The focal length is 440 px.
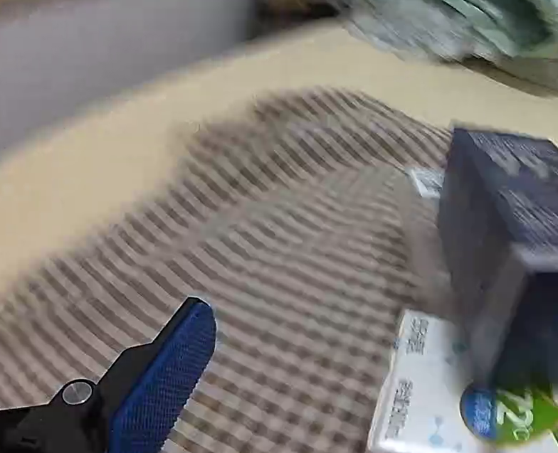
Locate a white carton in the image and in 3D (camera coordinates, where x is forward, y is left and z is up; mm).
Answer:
(465, 441), at (124, -57, -74)

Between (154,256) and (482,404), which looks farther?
(154,256)

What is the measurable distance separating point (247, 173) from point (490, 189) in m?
0.258

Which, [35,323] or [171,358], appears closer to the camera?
[171,358]

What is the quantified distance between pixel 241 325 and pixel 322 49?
715 mm

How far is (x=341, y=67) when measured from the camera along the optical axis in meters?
0.729

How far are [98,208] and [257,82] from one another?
1.205 feet

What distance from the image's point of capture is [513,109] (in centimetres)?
60.7

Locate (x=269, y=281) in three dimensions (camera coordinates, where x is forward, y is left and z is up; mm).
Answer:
(288, 7, -36)

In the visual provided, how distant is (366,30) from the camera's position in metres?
0.916

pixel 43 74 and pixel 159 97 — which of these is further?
pixel 43 74

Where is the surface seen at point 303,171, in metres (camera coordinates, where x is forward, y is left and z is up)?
(0.389, -0.022, 0.049)

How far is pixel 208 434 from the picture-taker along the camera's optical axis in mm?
201

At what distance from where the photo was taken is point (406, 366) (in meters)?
0.151

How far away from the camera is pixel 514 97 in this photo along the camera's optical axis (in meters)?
0.662

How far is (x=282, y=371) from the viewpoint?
232 mm

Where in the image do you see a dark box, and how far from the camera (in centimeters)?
(529,220), 12.5 centimeters

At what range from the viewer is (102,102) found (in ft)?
4.032

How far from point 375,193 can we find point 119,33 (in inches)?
44.61
